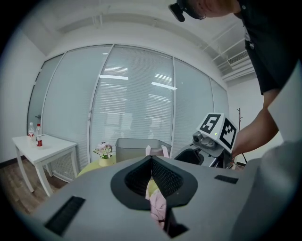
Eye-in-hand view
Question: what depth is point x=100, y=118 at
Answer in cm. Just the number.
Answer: 75.4

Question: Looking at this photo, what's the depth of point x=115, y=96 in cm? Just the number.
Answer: 80.2

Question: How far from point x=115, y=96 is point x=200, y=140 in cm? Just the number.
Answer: 93.0

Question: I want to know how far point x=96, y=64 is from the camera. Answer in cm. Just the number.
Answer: 71.4

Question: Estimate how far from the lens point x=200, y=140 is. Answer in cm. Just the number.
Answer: 15.6

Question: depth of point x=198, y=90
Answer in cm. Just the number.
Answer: 114.5

